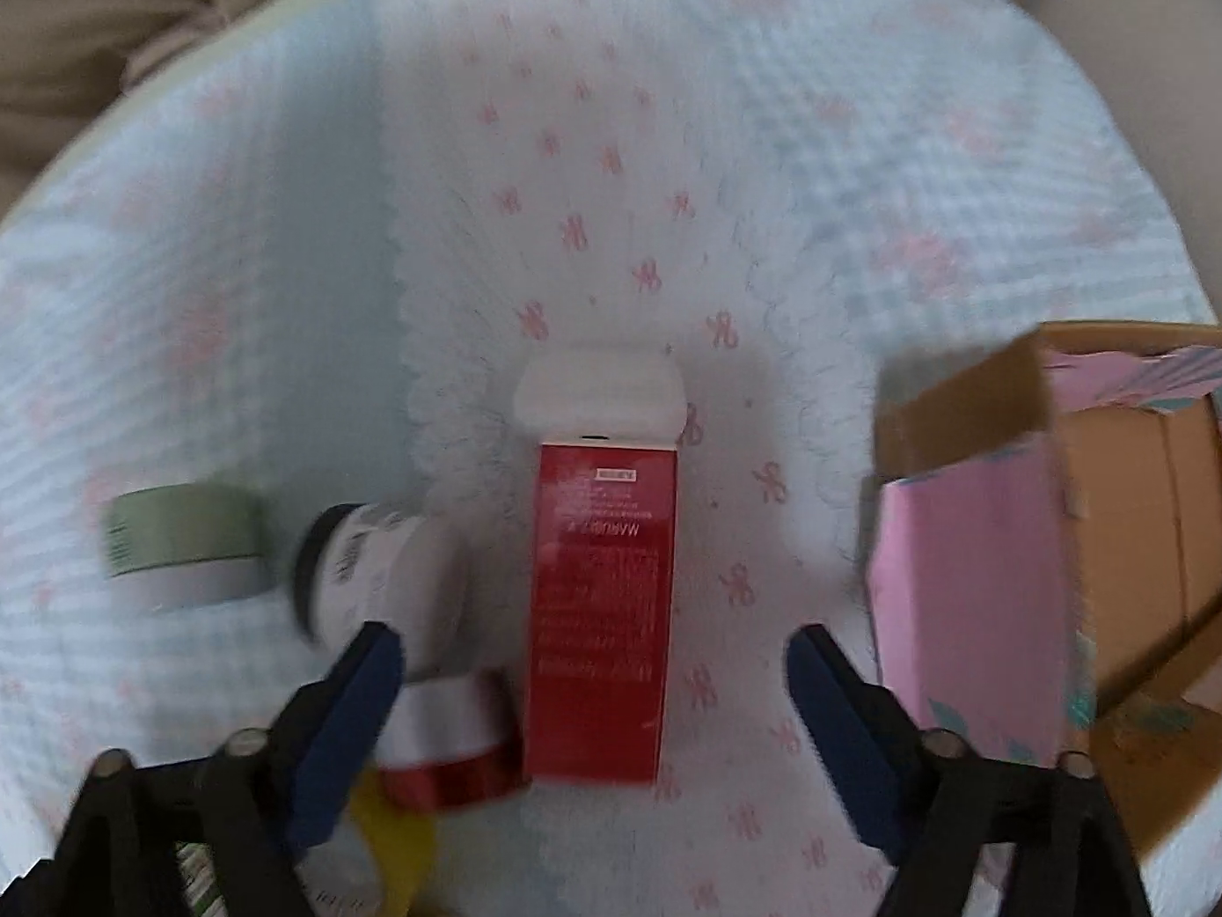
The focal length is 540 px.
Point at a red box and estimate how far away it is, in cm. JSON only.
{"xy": [606, 502], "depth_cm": 15.2}
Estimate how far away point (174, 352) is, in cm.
19.7
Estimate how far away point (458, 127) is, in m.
0.205
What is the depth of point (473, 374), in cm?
18.9
